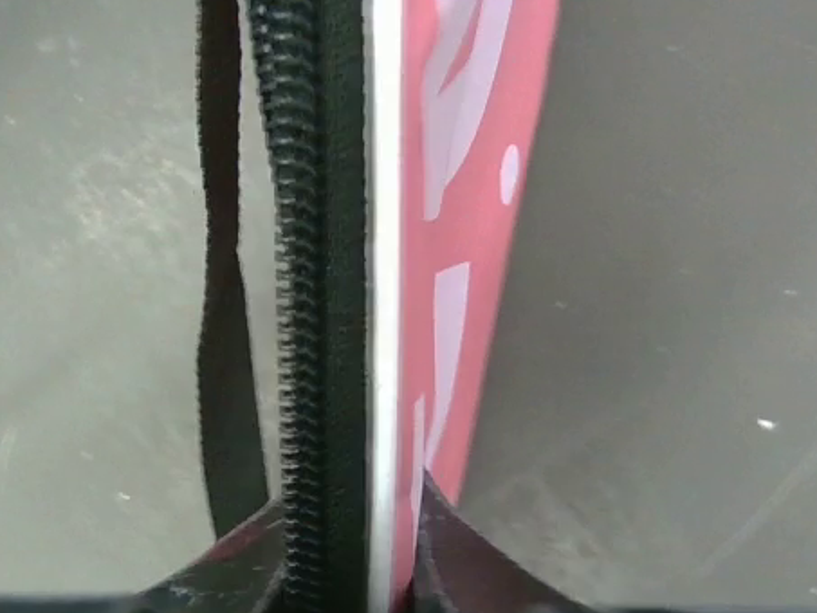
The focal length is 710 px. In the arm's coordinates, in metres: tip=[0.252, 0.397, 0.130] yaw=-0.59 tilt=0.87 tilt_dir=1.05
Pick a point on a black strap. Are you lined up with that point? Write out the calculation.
Black strap: pixel (228, 393)
Going straight down, the gripper lands at: (392, 421)
Gap right in the picture: about -0.062 m
Gap up in the picture: about 0.010 m
Picture right, in the arm's axes = (cos(yaw), sin(yaw)) = (cos(-0.59), sin(-0.59)) = (0.831, -0.556)
Picture up, in the arm's axes = (-sin(yaw), cos(yaw)) = (0.556, 0.831)
Move = gap right * picture right + gap up * picture up = -0.062 * (0.831, -0.556) + 0.010 * (0.556, 0.831) = (-0.046, 0.043) m
Target = tip + move = (0.252, 0.397) + (-0.046, 0.043) = (0.206, 0.440) m
Length of the move = sqrt((-0.046)^2 + 0.043^2) = 0.063 m
Lined up (within 0.02 m)? 0.063 >= 0.02, so no
